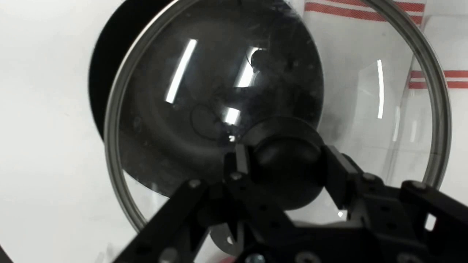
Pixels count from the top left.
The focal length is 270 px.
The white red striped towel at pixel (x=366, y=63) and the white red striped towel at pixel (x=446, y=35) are 106 mm apart.
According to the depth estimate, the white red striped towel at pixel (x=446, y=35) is 354 mm from the camera.
